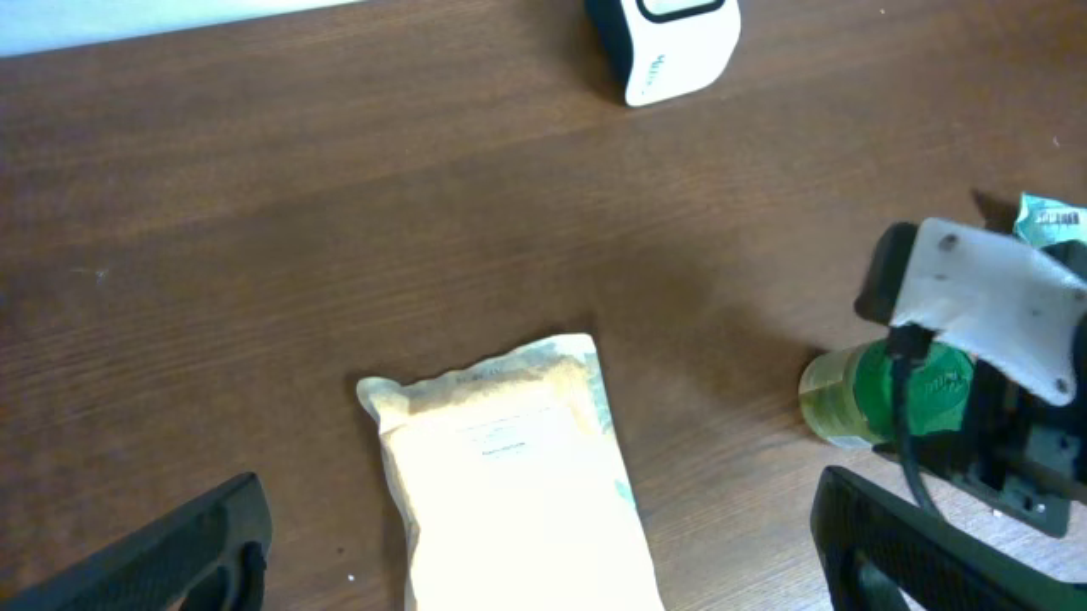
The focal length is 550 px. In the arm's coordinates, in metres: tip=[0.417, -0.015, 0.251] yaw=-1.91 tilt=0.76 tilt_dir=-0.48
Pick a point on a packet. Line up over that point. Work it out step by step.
Packet: pixel (506, 481)
Spot straight below the gripper: (487, 481)
Offset right in the picture: about 0.011 m
Offset up in the picture: about 0.000 m
Picture right, in the arm's axes = (cos(yaw), sin(yaw)) = (cos(-1.91), sin(-1.91)) = (-0.333, -0.943)
Picture up, in the arm's axes = (-sin(yaw), cos(yaw)) = (0.943, -0.333)
Move = offset right * picture right + offset up * picture up = 0.011 * (-0.333, -0.943) + 0.000 * (0.943, -0.333) = (-0.004, -0.010) m
New position = tip + move = (0.417, -0.015) + (-0.004, -0.010) = (0.413, -0.025) m
Distance to move = sqrt((-0.004)^2 + (-0.010)^2) = 0.011 m
Lined up to begin with (within 0.02 m)? 0.011 < 0.02, so yes
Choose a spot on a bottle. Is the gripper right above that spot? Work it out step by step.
Bottle: pixel (846, 374)
Spot straight below the gripper: (487, 481)
Offset right in the picture: about 0.215 m
Offset up in the picture: about 0.063 m
Picture right, in the arm's axes = (cos(yaw), sin(yaw)) = (cos(-1.91), sin(-1.91)) = (-0.333, -0.943)
Picture up, in the arm's axes = (-sin(yaw), cos(yaw)) = (0.943, -0.333)
Move = offset right * picture right + offset up * picture up = 0.215 * (-0.333, -0.943) + 0.063 * (0.943, -0.333) = (-0.012, -0.224) m
New position = tip + move = (0.417, -0.015) + (-0.012, -0.224) = (0.405, -0.239) m
Distance to move = sqrt((-0.012)^2 + (-0.224)^2) = 0.224 m
Lined up (within 0.02 m)? 0.224 >= 0.02, so no
